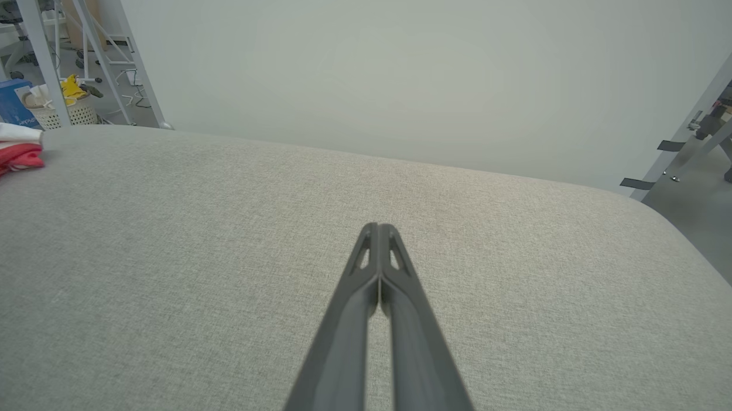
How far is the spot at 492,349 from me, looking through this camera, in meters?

0.214

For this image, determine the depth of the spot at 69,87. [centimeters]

117.3

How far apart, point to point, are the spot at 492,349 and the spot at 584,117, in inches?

21.2

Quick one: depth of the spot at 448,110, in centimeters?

59.0

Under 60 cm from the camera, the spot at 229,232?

yes

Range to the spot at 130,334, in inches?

8.3

